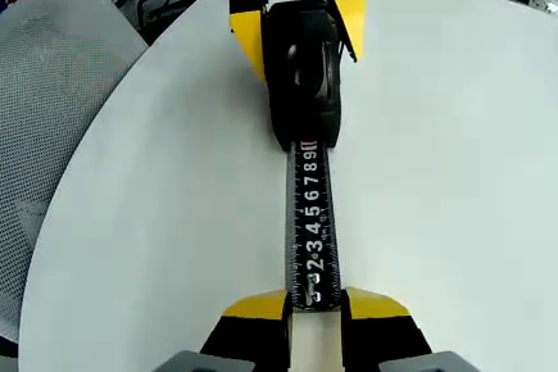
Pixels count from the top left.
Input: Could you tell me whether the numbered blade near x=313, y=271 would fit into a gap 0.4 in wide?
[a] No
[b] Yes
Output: a
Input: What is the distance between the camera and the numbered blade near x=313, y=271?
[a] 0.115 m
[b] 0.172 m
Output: a
